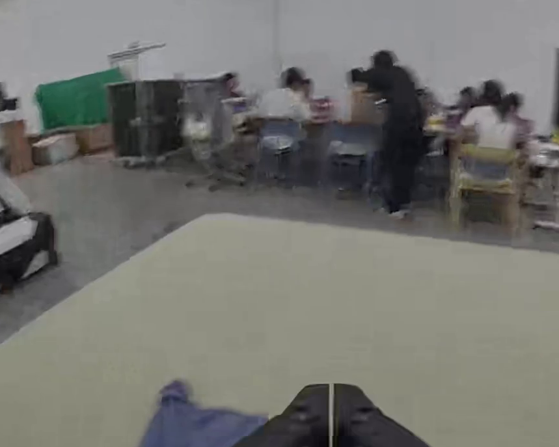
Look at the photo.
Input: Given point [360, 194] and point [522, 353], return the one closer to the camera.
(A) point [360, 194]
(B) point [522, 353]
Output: (B) point [522, 353]
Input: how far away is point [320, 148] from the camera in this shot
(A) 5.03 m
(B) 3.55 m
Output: (B) 3.55 m
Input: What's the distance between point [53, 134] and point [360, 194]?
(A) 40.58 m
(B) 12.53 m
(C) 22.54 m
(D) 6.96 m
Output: (D) 6.96 m
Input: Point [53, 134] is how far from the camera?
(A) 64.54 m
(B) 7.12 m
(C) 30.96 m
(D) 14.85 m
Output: (B) 7.12 m
